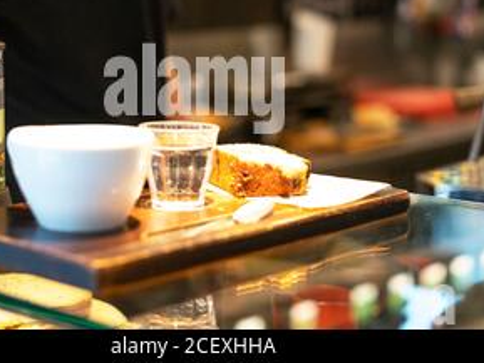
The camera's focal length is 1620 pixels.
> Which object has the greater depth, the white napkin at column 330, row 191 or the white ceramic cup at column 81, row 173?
That would be the white napkin.
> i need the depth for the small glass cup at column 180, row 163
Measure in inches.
Maybe 53.8 inches.
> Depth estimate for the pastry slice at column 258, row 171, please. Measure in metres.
Around 1.422 metres.
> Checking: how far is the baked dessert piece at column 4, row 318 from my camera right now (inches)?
Close to 52.6 inches.
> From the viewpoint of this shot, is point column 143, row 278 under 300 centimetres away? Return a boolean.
True
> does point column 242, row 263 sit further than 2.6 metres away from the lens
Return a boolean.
False
